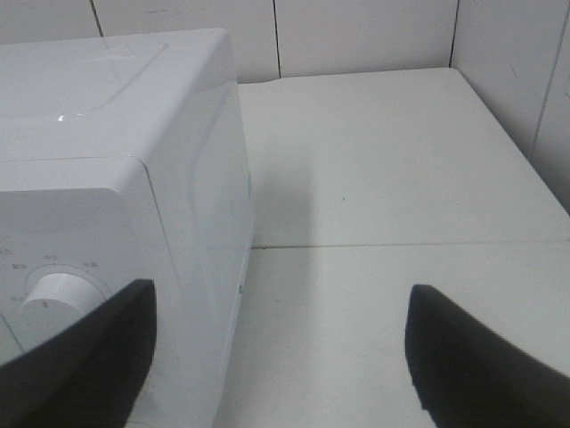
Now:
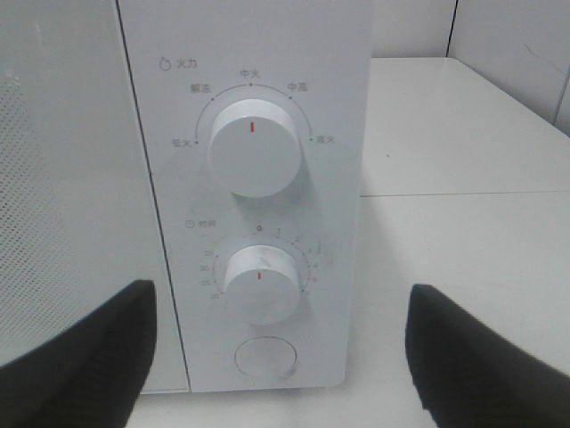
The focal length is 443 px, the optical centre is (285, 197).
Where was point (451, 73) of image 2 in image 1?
[447, 87]
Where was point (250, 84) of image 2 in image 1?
[54, 263]
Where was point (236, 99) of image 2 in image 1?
[48, 272]
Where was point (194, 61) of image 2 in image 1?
[9, 251]
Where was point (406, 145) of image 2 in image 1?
[366, 184]
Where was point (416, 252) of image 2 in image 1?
[332, 310]
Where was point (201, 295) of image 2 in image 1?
hidden
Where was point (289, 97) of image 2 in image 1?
[87, 271]
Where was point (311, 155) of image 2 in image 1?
hidden
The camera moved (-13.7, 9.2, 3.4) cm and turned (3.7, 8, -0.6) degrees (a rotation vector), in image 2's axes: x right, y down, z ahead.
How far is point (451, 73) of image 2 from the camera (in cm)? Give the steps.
In image 1: (447, 87)
Lens distortion: small
Without the rotation = (447, 87) rotated by (-3.7, -8, 0.6) degrees = (379, 122)
Disparity in x = 379 − 451 = -72 px
Pixels from centre = 379 − 285 = 94 px
Depth = (focal length × move right − pixels from centre × move ahead) ÷ disparity = (443 × (-13.7) − 94 × 3.4) ÷ (-72) = (-6069.1 − 319.6) ÷ (-72) = -6388.7 ÷ (-72) = 88.7 cm
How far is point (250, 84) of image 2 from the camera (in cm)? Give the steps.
In image 1: (54, 263)
Lens distortion: small
Without the rotation = (54, 263) rotated by (-3.7, -8, 0.6) degrees = (-36, 297)
Disparity in x = -36 − 250 = -286 px
Pixels from centre = -36 − 285 = -321 px
Depth = (focal length × move right − pixels from centre × move ahead) ÷ disparity = (443 × (-13.7) − (-321) × 3.4) ÷ (-286) = (-6069.1 − (-1091.4)) ÷ (-286) = -4977.7 ÷ (-286) = 17.4 cm
